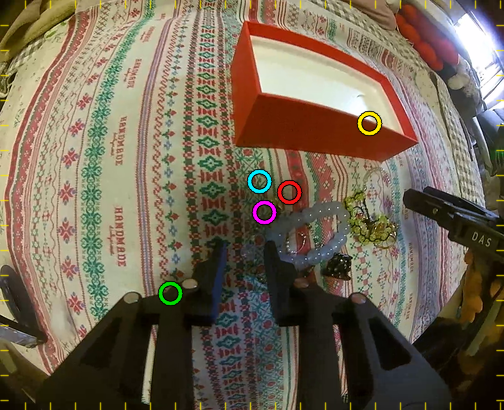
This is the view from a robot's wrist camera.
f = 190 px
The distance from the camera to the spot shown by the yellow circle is 10.9 cm.
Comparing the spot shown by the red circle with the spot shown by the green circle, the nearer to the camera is the spot shown by the green circle.
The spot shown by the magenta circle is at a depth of 13.5 cm.
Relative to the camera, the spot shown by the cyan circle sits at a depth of 13.8 cm.
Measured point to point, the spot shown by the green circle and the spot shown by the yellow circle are 15.6 cm apart.
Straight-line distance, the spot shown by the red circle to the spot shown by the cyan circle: 2.5 cm.
